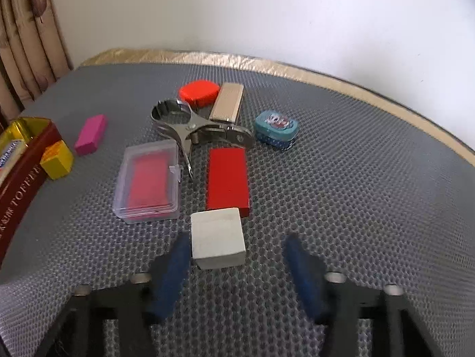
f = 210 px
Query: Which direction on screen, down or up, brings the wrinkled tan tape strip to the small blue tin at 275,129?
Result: down
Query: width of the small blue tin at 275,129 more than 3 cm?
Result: yes
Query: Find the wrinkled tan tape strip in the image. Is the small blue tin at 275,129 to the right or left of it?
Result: right
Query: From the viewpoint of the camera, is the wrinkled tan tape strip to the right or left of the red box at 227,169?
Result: left
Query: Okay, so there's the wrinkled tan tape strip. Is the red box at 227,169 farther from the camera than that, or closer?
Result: closer
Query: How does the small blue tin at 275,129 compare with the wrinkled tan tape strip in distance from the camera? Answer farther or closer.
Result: closer
